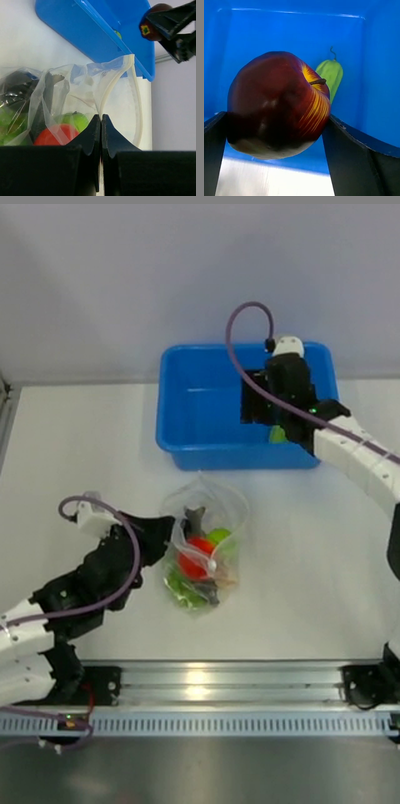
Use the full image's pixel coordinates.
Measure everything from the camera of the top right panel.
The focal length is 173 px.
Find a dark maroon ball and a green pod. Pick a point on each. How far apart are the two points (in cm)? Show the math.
Dark maroon ball: at (277, 103), depth: about 9.6 cm
Green pod: at (331, 75), depth: about 27.9 cm
Offset in the image plane: about 9.1 cm
Depth offset = 27.9 - 9.6 = 18.3 cm
Straight-line distance = sqrt(offset in the image plane^2 + depth offset^2) = sqrt(9.1^2 + 18.3^2) = 20.4 cm
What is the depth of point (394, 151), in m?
0.07
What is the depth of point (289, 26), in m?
0.35
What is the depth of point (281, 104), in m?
0.10
